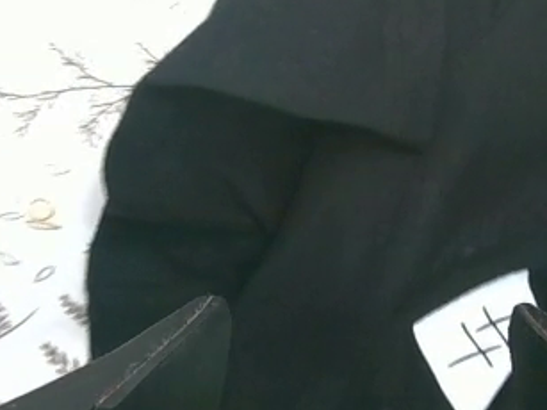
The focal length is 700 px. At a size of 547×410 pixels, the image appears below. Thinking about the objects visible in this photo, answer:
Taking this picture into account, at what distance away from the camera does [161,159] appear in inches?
8.55

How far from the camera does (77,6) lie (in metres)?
0.233

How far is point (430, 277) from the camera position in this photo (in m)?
0.216

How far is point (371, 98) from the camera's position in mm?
202

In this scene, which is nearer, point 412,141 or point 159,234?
point 412,141

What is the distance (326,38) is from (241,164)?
0.047m

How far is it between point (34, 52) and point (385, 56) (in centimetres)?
11.1

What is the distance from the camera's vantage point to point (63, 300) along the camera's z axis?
0.244 m

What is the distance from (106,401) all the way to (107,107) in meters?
0.160

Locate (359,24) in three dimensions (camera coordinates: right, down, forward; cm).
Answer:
(2.6, -5.5, 21.2)

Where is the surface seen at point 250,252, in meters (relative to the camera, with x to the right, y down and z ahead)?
(-0.007, 0.015, 0.228)

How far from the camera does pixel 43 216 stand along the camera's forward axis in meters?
0.240

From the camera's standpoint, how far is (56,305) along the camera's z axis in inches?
9.60

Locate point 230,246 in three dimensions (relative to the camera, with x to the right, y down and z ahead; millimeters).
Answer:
(-13, 14, 229)

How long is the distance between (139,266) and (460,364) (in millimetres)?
111

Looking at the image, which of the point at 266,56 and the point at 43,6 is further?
the point at 43,6

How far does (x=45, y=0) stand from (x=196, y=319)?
0.473 ft

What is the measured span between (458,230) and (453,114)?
36 millimetres

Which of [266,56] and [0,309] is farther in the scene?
[0,309]

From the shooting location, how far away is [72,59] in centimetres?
23.5

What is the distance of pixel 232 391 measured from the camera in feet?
0.708
